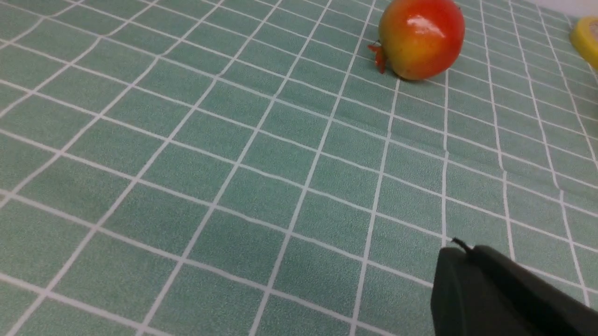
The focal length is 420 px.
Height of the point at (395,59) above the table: 2.3 cm
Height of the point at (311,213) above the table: 0.0 cm
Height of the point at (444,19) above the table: 6.5 cm
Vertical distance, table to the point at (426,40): 4.9 cm
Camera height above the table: 20.1 cm
